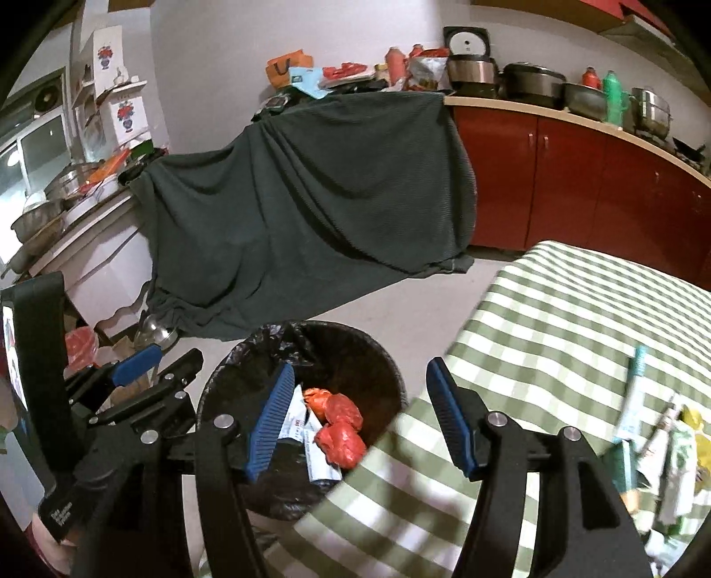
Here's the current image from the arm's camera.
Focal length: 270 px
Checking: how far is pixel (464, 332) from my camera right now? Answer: Approximately 204 mm
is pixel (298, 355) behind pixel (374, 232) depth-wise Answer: No
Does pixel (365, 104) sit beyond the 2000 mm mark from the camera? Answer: No
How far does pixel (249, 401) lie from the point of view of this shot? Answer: Approximately 85 mm
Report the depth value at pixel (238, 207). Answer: Approximately 1276 mm
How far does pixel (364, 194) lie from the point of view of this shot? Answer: Approximately 1196 mm
